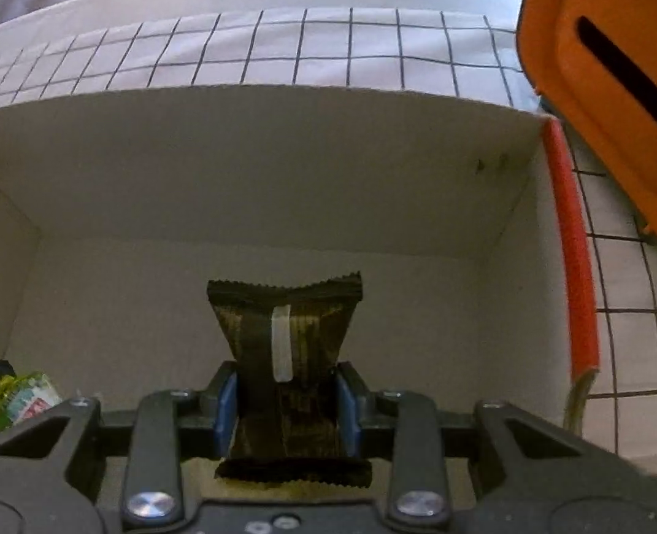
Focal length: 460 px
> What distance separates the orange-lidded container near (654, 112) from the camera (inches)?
roughly 7.1in
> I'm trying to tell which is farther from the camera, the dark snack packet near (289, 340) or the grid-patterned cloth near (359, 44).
the grid-patterned cloth
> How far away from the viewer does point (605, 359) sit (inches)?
roughly 8.0in
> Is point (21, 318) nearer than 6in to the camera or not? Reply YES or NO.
NO
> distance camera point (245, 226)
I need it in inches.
roughly 8.8in
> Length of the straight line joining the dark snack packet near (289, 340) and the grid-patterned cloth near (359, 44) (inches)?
roughly 10.7in
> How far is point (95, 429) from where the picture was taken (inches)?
roughly 3.0in
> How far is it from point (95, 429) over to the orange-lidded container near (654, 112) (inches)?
roughly 10.3in
